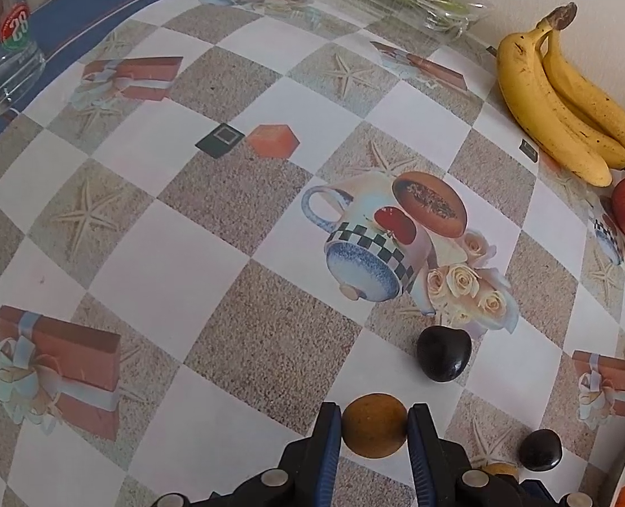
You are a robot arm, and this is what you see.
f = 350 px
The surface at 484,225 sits 208 millimetres from the camera.
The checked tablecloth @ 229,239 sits 175 millimetres from the camera.
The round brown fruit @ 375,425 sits 111 millimetres from the camera.
